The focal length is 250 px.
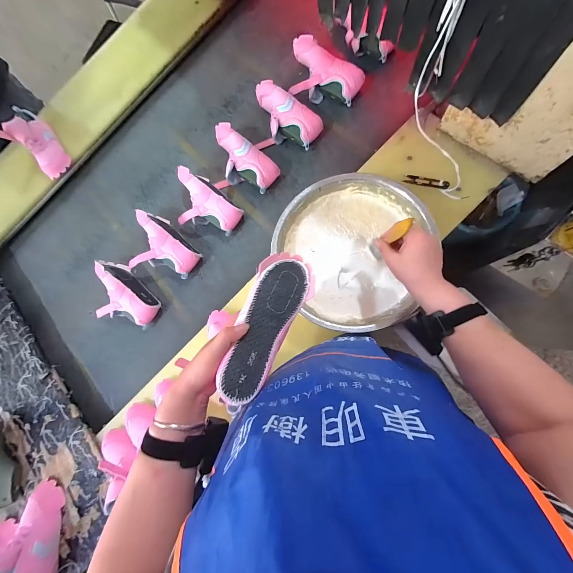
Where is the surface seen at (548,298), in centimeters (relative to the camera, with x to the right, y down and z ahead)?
(102.6, 4.9, 98.9)

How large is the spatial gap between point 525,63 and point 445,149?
20.3cm

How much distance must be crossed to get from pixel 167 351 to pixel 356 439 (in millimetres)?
658

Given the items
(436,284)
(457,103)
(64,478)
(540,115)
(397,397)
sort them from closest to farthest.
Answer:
(397,397) → (436,284) → (540,115) → (457,103) → (64,478)

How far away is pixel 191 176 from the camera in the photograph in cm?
70.6

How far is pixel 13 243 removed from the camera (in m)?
0.875

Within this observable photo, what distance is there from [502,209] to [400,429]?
4.078ft

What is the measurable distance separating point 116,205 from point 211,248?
37.5 cm

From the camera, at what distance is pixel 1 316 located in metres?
0.778

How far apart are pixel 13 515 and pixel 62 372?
36.5 centimetres

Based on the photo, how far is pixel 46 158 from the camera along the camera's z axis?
83.1 centimetres

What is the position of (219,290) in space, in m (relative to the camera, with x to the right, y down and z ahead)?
(-0.193, 0.013, 0.726)

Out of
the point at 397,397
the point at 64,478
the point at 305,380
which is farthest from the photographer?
the point at 64,478

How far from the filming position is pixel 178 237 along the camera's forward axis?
75.2 centimetres

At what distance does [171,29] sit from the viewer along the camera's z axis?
2.867 ft

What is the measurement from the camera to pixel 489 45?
43.6 cm

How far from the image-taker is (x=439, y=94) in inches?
21.28

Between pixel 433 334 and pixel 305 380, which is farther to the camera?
pixel 433 334

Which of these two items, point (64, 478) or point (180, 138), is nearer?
point (64, 478)

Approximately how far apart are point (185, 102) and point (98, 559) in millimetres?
1100

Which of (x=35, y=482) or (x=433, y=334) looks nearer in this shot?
(x=433, y=334)

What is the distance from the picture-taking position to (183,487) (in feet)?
1.017

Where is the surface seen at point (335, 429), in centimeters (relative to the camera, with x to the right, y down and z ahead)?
(4.3, 12.7, 22.4)
